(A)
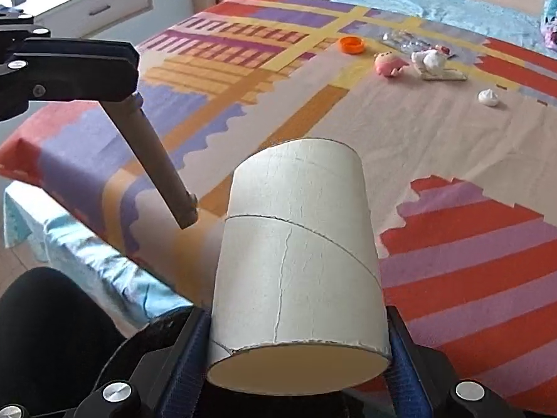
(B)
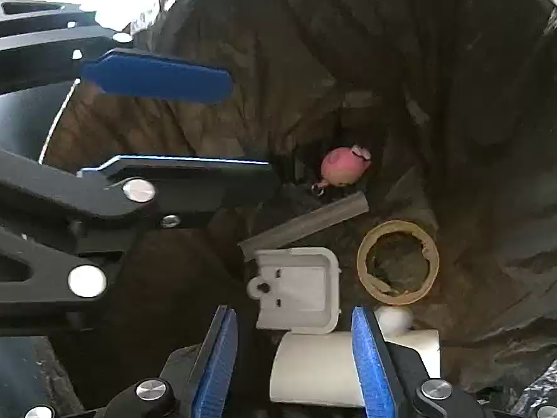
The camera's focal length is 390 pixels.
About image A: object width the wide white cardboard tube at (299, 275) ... 51 mm
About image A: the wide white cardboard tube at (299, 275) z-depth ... 105 mm
